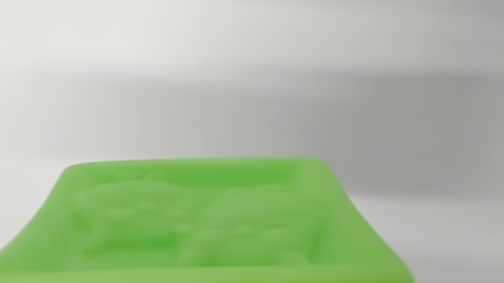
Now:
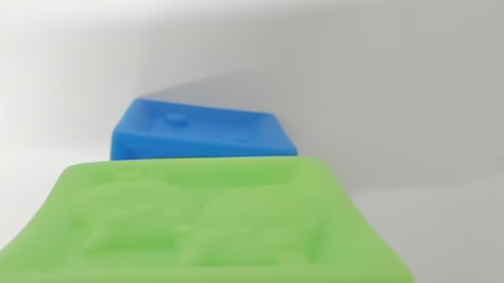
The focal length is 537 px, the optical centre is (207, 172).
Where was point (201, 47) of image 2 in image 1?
out of view
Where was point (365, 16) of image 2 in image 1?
out of view
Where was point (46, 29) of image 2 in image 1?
out of view
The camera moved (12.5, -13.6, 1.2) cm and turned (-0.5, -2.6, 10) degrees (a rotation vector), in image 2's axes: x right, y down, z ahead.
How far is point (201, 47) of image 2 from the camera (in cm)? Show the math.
Match in image 1: out of view, so can't triangulate
Estimated depth: about 19.6 cm
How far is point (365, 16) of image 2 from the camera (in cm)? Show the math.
Match in image 1: out of view, so can't triangulate
Estimated depth: about 19.3 cm
